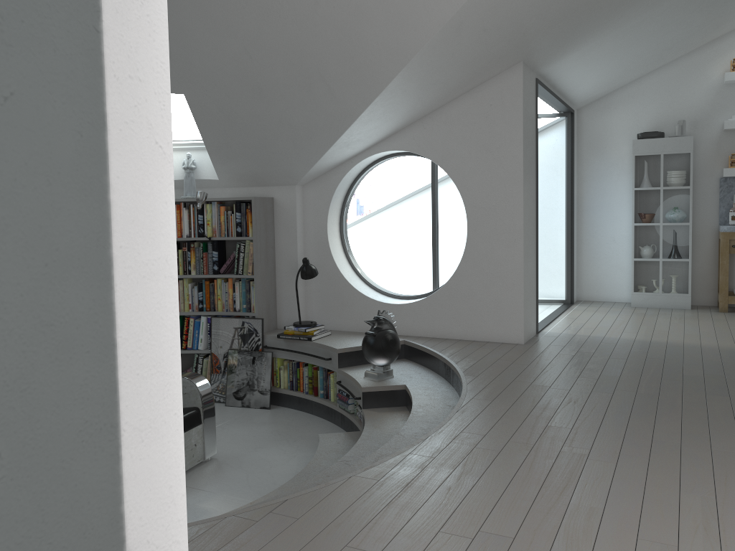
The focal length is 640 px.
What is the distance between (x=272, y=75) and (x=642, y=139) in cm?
468

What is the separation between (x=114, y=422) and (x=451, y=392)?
384cm

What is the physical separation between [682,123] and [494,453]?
19.3 feet

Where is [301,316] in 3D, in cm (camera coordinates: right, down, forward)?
(-67, 61, 653)

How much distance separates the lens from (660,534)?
7.48ft

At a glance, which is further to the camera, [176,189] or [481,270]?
[176,189]

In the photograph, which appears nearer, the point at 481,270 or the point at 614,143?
the point at 481,270

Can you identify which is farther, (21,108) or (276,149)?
(276,149)

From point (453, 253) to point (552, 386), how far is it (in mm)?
38936

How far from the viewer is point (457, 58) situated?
480 cm

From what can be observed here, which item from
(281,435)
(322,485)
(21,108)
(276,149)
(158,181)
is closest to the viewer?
(21,108)

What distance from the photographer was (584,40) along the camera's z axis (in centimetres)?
557

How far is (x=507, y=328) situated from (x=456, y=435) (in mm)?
2465

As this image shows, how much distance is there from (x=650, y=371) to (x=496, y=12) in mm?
2748

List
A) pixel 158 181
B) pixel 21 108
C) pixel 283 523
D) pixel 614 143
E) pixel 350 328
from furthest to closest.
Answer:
pixel 614 143 > pixel 350 328 > pixel 283 523 > pixel 158 181 > pixel 21 108

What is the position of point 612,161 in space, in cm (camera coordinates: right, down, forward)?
(308, -120, 799)

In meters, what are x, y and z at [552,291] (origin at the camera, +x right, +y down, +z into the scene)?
(8.47, 1.62, 29.17)

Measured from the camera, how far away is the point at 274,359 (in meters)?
6.30

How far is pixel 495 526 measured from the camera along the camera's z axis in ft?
7.74

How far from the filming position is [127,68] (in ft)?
3.78

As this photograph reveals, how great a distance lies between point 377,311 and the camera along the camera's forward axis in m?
6.23

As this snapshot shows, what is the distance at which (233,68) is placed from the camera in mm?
5012

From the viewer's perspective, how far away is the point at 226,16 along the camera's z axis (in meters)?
4.52
